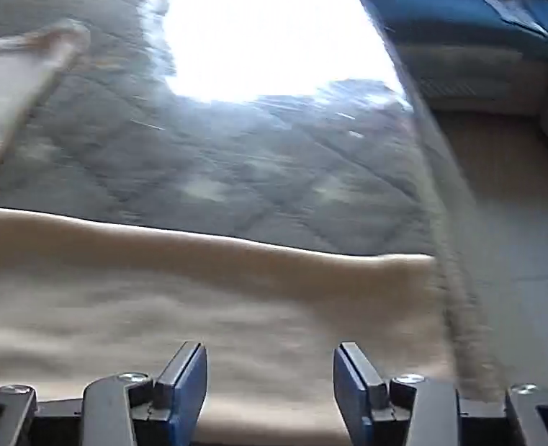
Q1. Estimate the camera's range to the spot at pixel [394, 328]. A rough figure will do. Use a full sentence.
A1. The spot at pixel [394, 328] lies at roughly 0.20 meters from the camera.

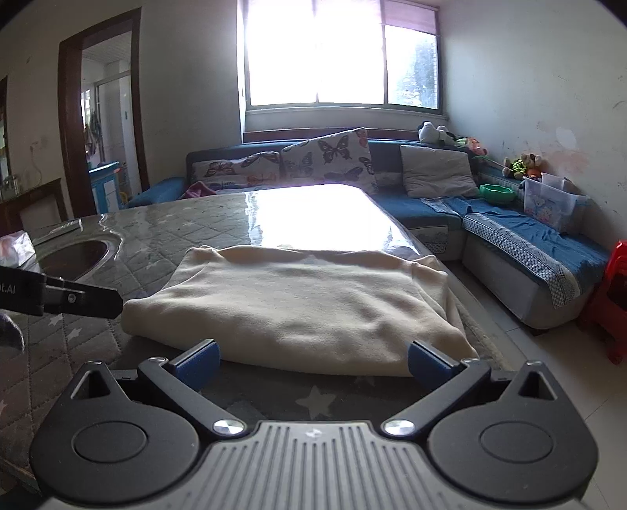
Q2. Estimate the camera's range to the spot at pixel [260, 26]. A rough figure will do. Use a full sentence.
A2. The spot at pixel [260, 26] lies at roughly 1.96 meters from the camera.

